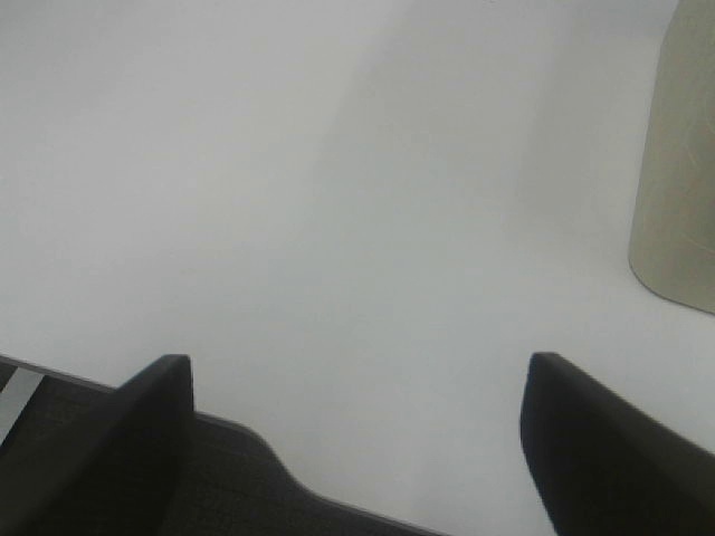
Query: Give me the range from the camera to point [107, 197]. Report lengths in millimetres. Leave out the unit.
Result: 411
Query: From this vantage point, how far off is point [160, 248], in millimetres? Leave out the unit.
Result: 387
Query: Estimate the distance from the camera to point [634, 236]. Report lengths in millimetres. Leave out the unit.
Result: 379
Query: closer to camera: point [95, 384] or point [645, 471]?
Result: point [645, 471]
